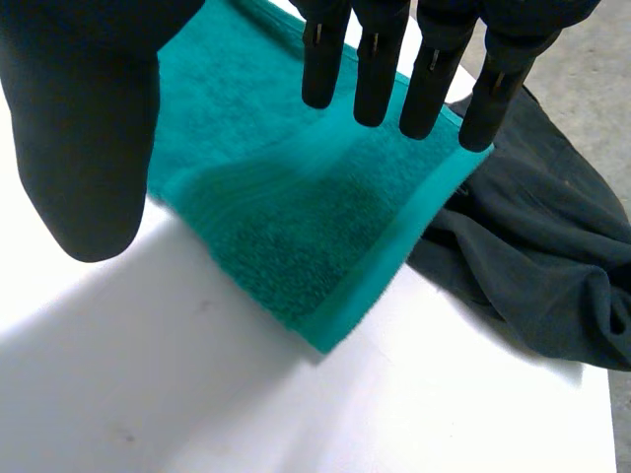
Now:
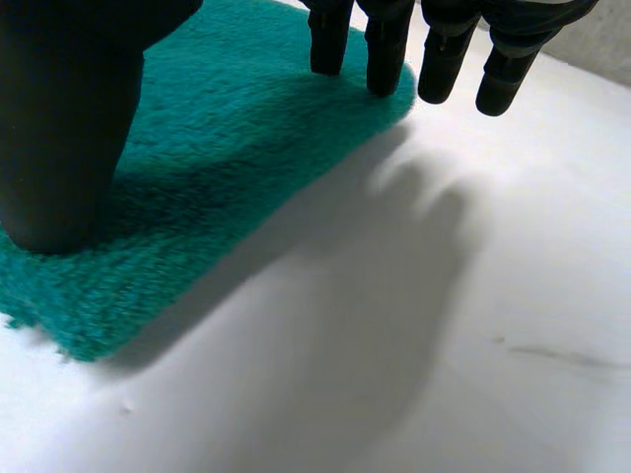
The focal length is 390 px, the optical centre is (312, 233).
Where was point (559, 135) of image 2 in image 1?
out of view
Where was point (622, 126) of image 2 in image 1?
out of view
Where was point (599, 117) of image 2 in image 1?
out of view
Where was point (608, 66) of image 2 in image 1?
out of view
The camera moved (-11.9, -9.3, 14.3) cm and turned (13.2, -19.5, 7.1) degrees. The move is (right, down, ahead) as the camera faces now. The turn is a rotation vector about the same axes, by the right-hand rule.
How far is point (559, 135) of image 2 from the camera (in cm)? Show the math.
Match in image 1: out of view, so can't triangulate
Estimated depth ≈ 29.3 cm
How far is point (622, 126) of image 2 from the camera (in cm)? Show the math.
Match in image 1: out of view, so can't triangulate
Estimated depth ≈ 34.5 cm
